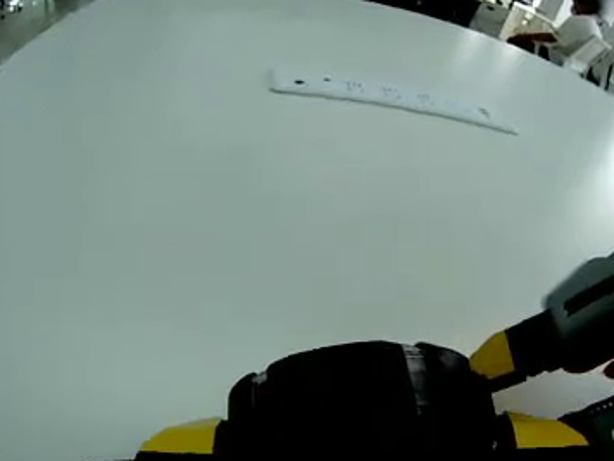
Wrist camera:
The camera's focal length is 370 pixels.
How far is the spot at (361, 31) from where the picture was taken? No need to be exact.
=> In camera coordinates, the spot at (361, 31) has a depth of 47 cm.
how far is it the spot at (244, 90) to the spot at (118, 59)
No need to be exact.
=> From the spot at (244, 90) to the spot at (118, 59) it is 18 cm.
Of the spot at (244, 90) and the spot at (226, 282), which has the smaller depth?
=> Weighing the spot at (244, 90) against the spot at (226, 282) for camera distance, the nearer is the spot at (226, 282).
Which is closest to the camera between the spot at (299, 273) and the spot at (118, 59)?
=> Of the spot at (299, 273) and the spot at (118, 59), the lower depth value goes to the spot at (299, 273).
the camera and the spot at (97, 406) less than 9 cm apart?
=> no
